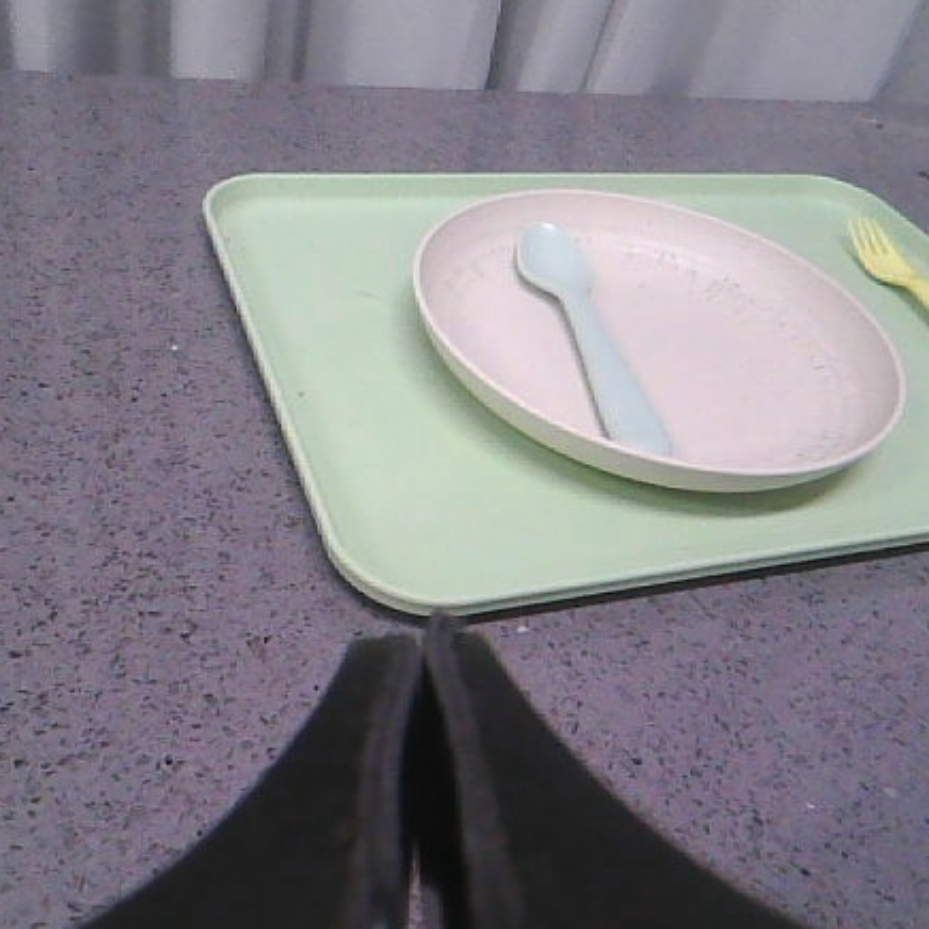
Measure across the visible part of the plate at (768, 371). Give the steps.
Physical span ≈ 19.3 cm
Edge pixels: (414, 262), (895, 422)
Span in pixels = √((895 − 414)² + (422 − 262)²) = 507 px
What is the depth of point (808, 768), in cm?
29.9
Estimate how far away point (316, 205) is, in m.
0.498
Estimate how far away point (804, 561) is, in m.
0.354
